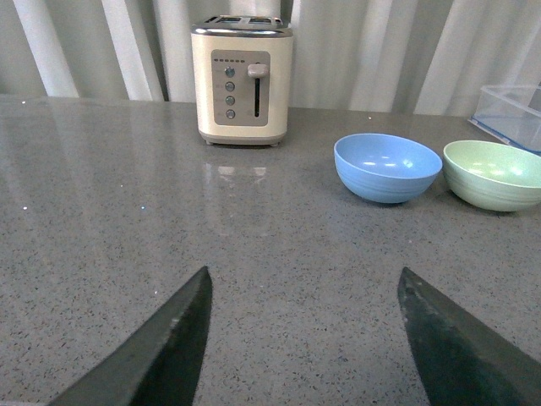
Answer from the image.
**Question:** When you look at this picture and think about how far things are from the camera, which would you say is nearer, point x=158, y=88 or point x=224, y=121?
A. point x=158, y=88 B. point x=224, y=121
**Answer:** B. point x=224, y=121

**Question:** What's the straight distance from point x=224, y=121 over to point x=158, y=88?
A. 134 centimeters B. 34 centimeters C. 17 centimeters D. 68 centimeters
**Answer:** B. 34 centimeters

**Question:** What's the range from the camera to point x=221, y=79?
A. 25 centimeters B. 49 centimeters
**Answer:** B. 49 centimeters

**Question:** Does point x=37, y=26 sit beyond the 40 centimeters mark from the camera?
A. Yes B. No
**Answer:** A. Yes

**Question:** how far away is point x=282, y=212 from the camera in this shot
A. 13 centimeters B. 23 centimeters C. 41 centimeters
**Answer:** C. 41 centimeters

